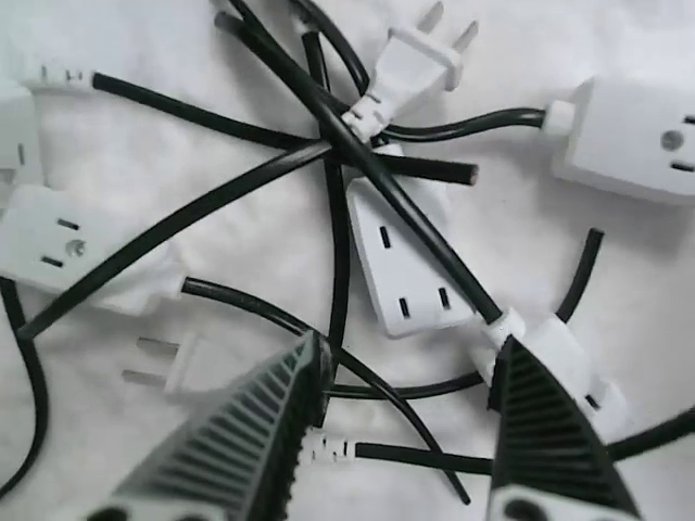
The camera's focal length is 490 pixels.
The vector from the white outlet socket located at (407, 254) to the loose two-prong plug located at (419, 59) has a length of 5.3 centimeters.
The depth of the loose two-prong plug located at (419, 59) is 13.4 centimeters.
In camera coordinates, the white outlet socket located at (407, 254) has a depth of 14.1 centimeters.
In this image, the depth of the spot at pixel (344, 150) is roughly 13.2 centimeters.
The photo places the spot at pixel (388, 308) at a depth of 14.3 centimeters.
